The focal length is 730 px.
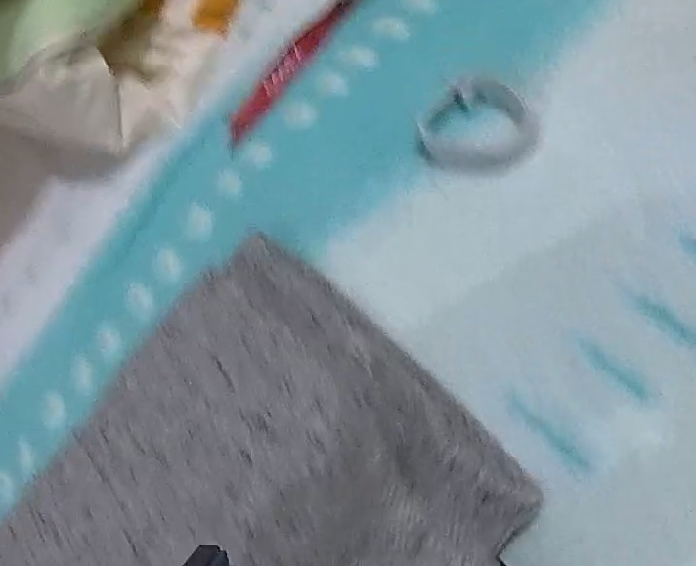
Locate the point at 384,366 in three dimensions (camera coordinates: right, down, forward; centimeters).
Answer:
(0.9, 2.0, 17.7)

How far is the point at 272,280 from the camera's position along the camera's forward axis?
0.206m

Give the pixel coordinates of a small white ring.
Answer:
(477, 122)

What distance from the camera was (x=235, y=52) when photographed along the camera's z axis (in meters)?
0.294

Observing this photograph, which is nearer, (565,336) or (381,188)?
(565,336)

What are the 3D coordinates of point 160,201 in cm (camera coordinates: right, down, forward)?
(-7.1, -3.2, 27.0)

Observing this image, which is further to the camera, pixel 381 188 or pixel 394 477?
pixel 381 188

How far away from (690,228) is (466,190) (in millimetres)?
63

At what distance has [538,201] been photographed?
0.187 m

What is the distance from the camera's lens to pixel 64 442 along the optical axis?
212 mm

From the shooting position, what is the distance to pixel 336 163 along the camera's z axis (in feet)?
0.754

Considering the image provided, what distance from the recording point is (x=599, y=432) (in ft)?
0.486

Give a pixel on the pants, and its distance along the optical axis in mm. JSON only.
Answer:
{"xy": [294, 429], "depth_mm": 174}

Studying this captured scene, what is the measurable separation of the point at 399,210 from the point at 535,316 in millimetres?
56

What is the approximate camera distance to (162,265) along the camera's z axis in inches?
9.78

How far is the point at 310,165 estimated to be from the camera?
0.773 feet

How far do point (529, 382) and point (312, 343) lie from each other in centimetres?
5.7

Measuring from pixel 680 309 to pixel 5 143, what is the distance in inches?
15.29

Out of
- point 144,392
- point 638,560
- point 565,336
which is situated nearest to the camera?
point 638,560
